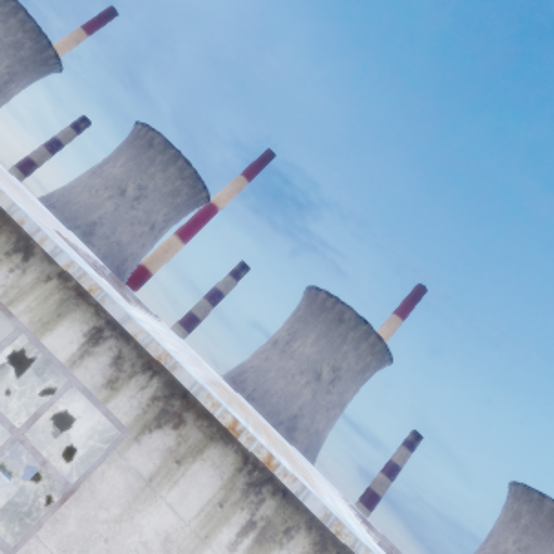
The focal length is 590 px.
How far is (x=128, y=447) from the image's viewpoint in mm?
8756

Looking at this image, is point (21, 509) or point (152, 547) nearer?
point (152, 547)

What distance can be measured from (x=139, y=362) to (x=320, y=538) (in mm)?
3619

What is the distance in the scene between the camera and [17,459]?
1322 inches

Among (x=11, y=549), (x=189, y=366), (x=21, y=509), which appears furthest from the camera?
(x=21, y=509)

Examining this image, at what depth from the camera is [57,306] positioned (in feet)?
29.8

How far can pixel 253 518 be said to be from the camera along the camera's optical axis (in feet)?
28.7

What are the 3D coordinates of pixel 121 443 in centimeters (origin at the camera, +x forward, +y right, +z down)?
(875, -219, 230)

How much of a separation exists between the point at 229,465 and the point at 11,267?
4.41 m

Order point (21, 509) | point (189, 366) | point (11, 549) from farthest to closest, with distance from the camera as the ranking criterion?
1. point (21, 509)
2. point (189, 366)
3. point (11, 549)

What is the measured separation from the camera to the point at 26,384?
79.4ft

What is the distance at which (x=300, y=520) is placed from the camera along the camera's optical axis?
8.80 m

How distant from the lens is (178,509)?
8651 millimetres

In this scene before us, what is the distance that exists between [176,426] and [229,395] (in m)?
3.46

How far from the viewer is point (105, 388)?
8.90m

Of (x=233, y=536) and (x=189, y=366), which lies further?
(x=189, y=366)

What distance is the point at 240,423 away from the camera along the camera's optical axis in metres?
8.60

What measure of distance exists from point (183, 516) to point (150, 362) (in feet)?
7.09

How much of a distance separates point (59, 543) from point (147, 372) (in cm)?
242

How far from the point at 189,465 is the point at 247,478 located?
0.86 meters

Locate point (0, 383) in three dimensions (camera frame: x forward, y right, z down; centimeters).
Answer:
(2411, -1078, 399)

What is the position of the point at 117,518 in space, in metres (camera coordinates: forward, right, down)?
(8.54, -2.15, 3.23)
